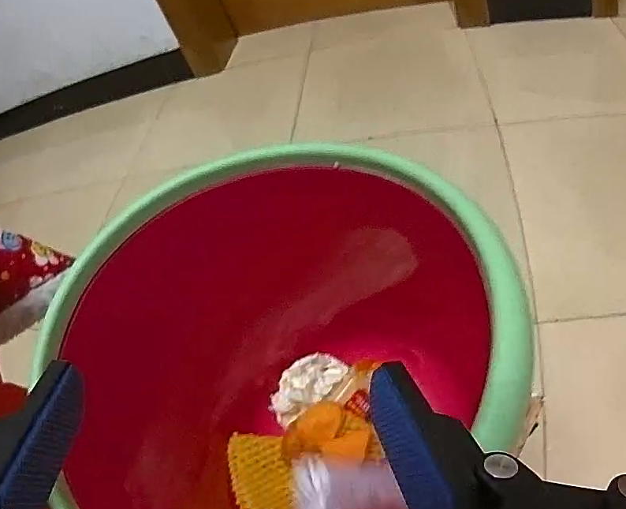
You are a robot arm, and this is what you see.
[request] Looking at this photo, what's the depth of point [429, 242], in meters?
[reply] 0.246 meters or so.
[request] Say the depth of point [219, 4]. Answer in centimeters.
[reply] It's about 152.1 centimeters away.
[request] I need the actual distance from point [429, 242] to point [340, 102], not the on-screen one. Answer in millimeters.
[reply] approx 1053 millimeters
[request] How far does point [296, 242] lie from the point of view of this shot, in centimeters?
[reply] The depth is 31.7 centimeters.
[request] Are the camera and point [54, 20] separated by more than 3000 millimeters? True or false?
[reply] false
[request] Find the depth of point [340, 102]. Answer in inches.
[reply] Maybe 48.3 inches.
